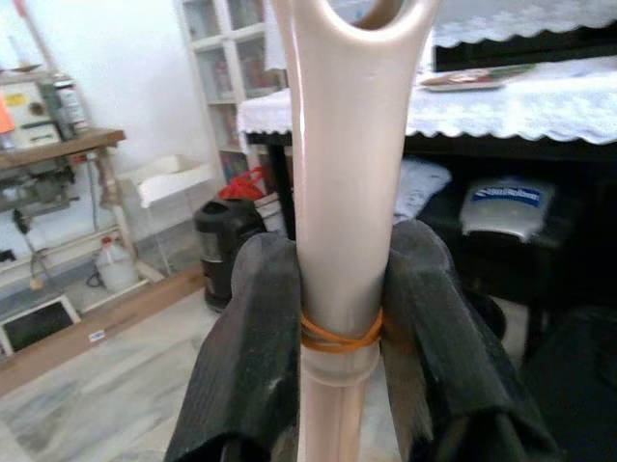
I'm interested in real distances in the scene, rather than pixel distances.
Q1. The point at column 324, row 123 is how far from the point at column 402, row 119?
A1. 1.5 centimetres

Q2. i need the depth for the point at column 432, row 130
A2. 94.8 centimetres

Q3. Tell me the distance between the camera and the point at column 402, row 119.
A3. 7.2 centimetres

Q4. So how far away from us is the point at column 324, row 123 in this picture?
A4. 6.8 centimetres

Q5. Please verify whether the lens is less than 47 centimetres from the point at column 593, row 142.
A5. Nope

Q6. depth of the point at column 583, row 334
A6. 86.3 centimetres

